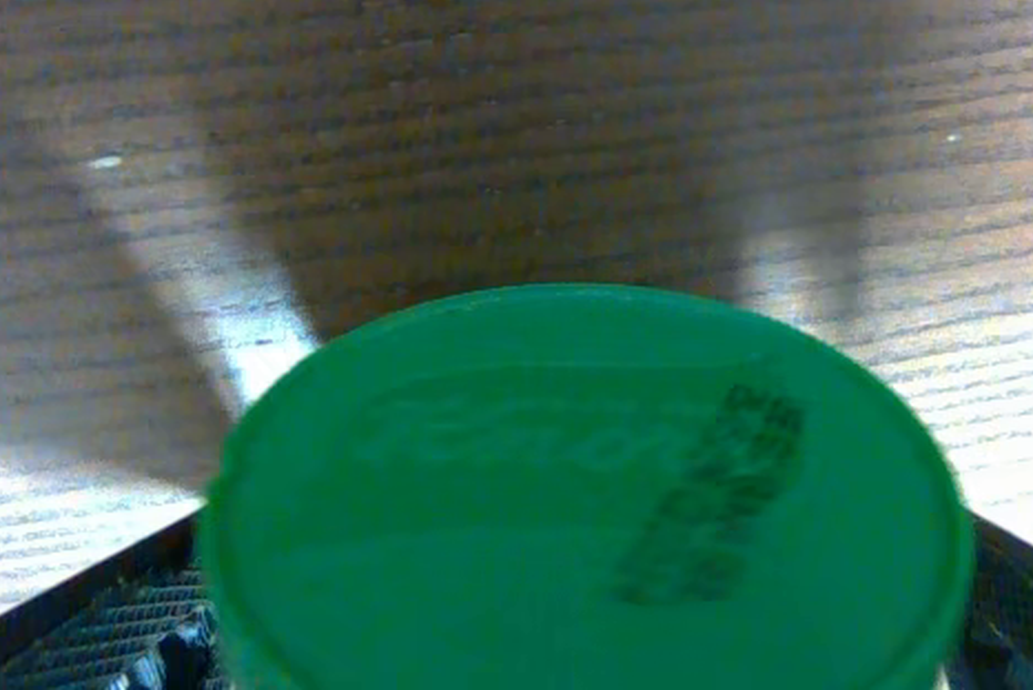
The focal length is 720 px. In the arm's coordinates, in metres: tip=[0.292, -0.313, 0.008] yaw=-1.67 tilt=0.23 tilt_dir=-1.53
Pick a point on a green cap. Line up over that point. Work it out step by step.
Green cap: pixel (577, 486)
Where the gripper would land: (547, 464)
Gap right in the image ≈ -0.003 m
Gap up in the image ≈ 0.025 m (as if seen from straight overhead; perspective puts the point's pixel below the landing spot)
Image right, in the arm's axes = (cos(yaw), sin(yaw)) = (cos(-1.67), sin(-1.67)) = (-0.099, -0.995)
Image up, in the arm's axes = (-sin(yaw), cos(yaw)) = (0.995, -0.099)
Move = gap right × image right + gap up × image up = -0.003 × (-0.099, -0.995) + 0.025 × (0.995, -0.099) = (0.025, 0.001) m
New position = tip + move = (0.292, -0.313) + (0.025, 0.001) = (0.317, -0.312) m
Distance to move = √(0.025² + 0.001²) = 0.025 m
Lined up before the move (within 0.02 m)? 0.025 ≥ 0.02, so no
